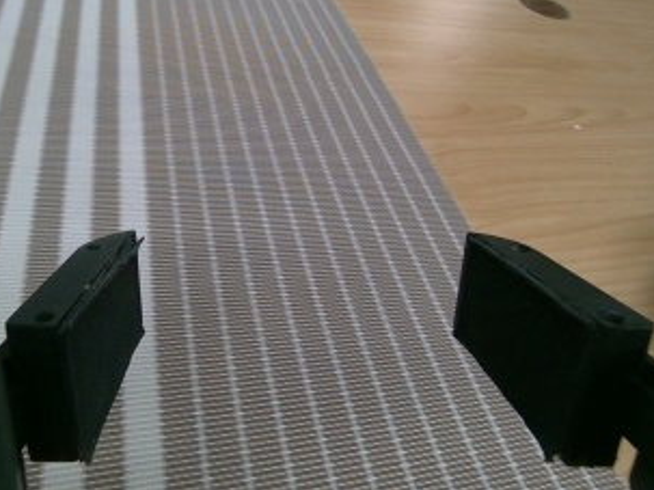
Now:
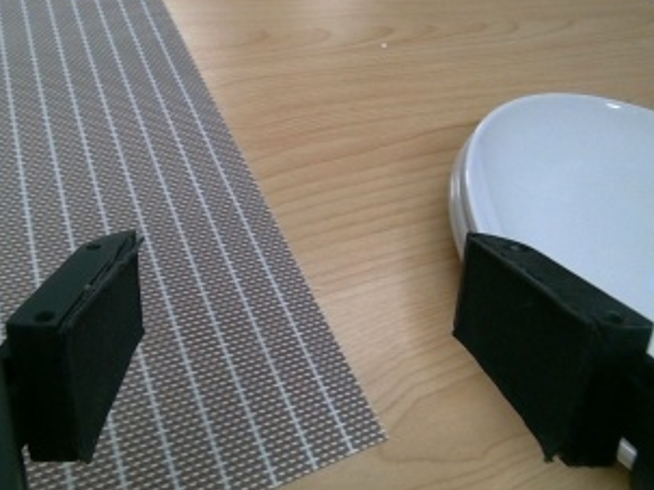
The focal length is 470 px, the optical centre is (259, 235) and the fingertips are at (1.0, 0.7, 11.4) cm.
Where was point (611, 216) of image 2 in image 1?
out of view
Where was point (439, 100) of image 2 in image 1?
[639, 187]
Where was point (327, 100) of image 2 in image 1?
[532, 177]
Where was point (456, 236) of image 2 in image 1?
out of view
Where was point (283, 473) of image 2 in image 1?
out of view
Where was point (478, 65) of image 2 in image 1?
out of view
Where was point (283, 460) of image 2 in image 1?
out of view
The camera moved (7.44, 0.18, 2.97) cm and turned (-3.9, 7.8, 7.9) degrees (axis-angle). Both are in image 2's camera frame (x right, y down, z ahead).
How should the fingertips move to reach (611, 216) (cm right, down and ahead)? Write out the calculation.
Match in image 1: out of view, so can't triangulate
Depth by eye ≈ 21.9 cm
Right of the camera ≈ 16.6 cm
Down from the camera ≈ -0.9 cm
From the fingertips = (right, down, depth) - fingertips = (16.6, -0.9, 21.9) - (1.0, 0.7, 11.4) = (15.6, -1.6, 10.5) cm
Between the fingers? no
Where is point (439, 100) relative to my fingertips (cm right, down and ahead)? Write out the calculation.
Match in image 1: (639, 187)
Lens distortion: small
With the camera's turn undone = (639, 187) rotated by (3.9, -7.8, -7.9) degrees = (536, 117)
Parallax in x = 536 - 439 = 97 px
Pixels from centre = 536 - 259 = 277 px
Depth = (focal length × move right - pixels from centre × move ahead) / parallax = (470 × 7.44 - 277 × 2.97) / 97 = (3496.8 - 822.69) / 97 = 2674.11 / 97 = 27.6 cm
Right of the camera = (x - centre x) × depth / focal length = (439 - 259) × 27.6 / 470 = 10.6 cm
Down from the camera = (y - centre y) × depth / focal length = (100 - 235) × 27.6 / 470 = -7.9 cm
From the fingertips = (right, down, depth) - fingertips = (10.6, -7.9, 27.6) - (1.0, 0.7, 11.4) = (9.6, -8.6, 16.2) cm
Between the fingers? no
